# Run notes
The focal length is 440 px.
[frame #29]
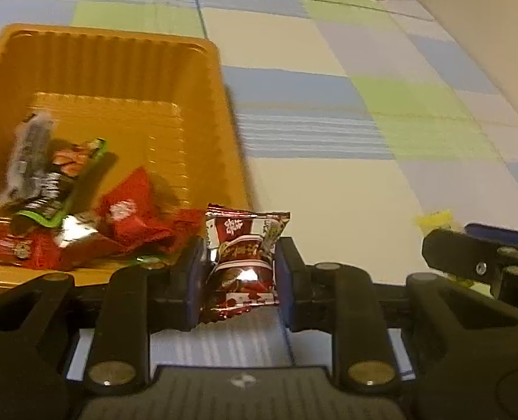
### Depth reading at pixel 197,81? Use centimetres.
About 41cm.

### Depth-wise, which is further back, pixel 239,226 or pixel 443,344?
Pixel 239,226.

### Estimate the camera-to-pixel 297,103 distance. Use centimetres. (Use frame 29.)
About 48cm.

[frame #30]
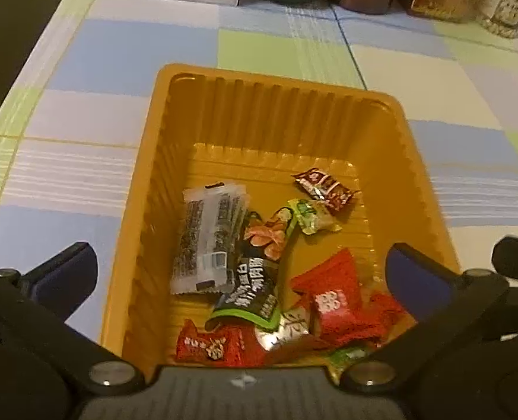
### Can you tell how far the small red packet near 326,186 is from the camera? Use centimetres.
About 36cm.

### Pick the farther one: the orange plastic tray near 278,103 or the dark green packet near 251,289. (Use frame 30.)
The orange plastic tray.

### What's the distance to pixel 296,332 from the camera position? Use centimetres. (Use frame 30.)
About 26cm.

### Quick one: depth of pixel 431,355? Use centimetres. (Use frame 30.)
About 7cm.

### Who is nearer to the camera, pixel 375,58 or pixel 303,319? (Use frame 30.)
Pixel 303,319.

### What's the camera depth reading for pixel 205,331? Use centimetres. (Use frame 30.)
About 28cm.

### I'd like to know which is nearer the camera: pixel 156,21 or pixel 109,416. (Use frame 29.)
Pixel 109,416.

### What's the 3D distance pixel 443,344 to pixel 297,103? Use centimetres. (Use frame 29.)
About 44cm.

